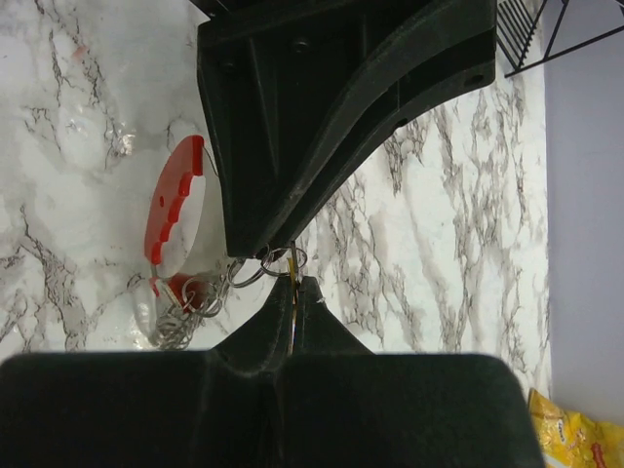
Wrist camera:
- Does the camera see the spot at pixel <311, 198> from a shorter distance than the spot at pixel <474, 21>? (Y/N)
= N
- Depth to the spot at pixel <129, 177>, please. (in metres)
= 0.264
- 0.07 m: is the spot at pixel <299, 125> farther than that from the camera? (Y/N)
= Y
- Need depth of the spot at pixel <342, 272> from the camera. (in metres)
= 0.365
